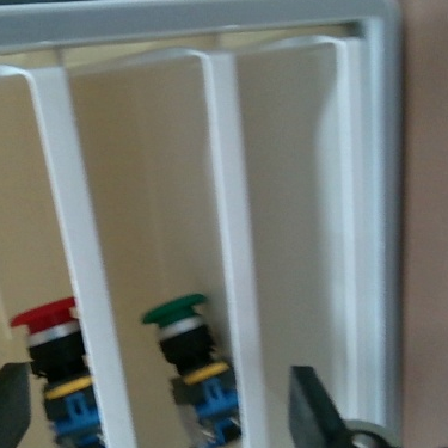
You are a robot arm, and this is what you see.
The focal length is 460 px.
If something were placed exactly halfway between the green-capped button at (191, 369) and the red-capped button at (55, 374), would it appear to the right of the green-capped button at (191, 369)?
no
If the arm jogs its gripper a bit to the left in the camera image, does that move it toward or away from the red-capped button at (55, 374)?
toward
